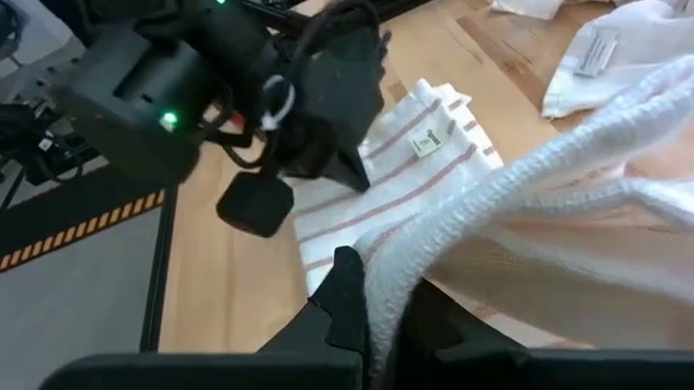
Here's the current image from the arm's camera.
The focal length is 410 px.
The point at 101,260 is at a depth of 1.613 m.
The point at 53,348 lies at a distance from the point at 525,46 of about 1.712 m.
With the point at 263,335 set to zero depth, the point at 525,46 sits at 0.105 m.
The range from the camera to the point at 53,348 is 1.397 m.
